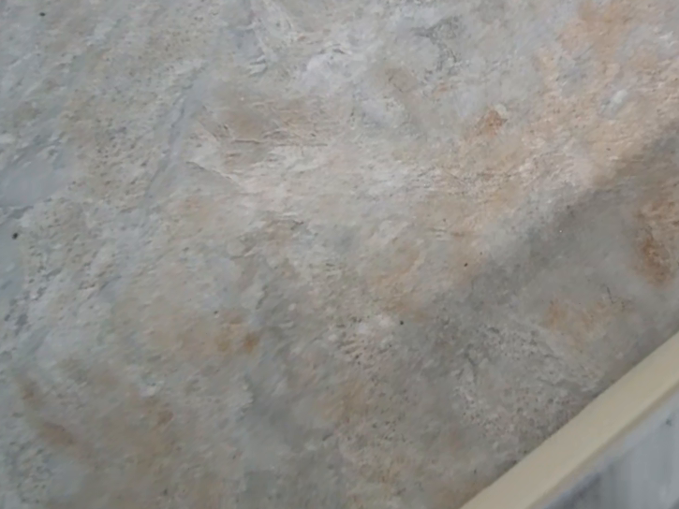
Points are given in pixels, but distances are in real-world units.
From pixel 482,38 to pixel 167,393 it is 0.135 metres.
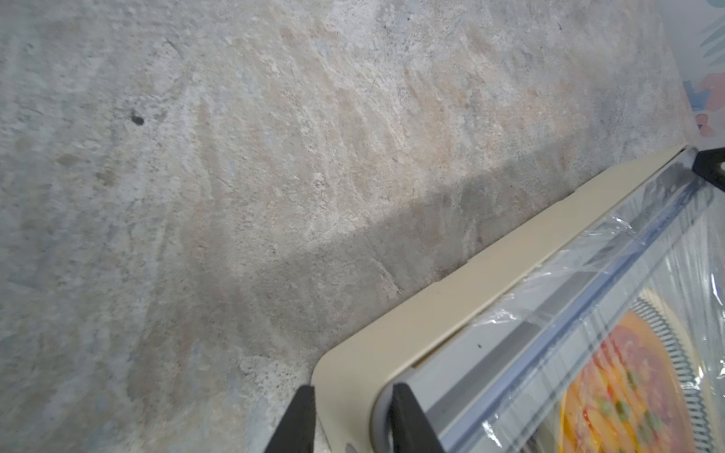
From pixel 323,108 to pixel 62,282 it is 0.134 metres.
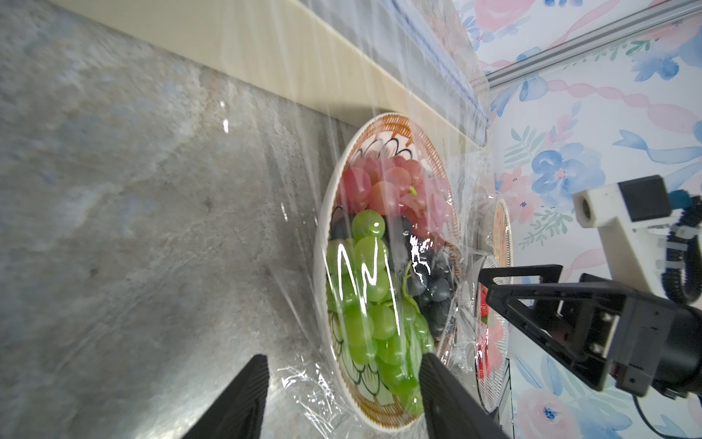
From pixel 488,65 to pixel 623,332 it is 0.713 metres.
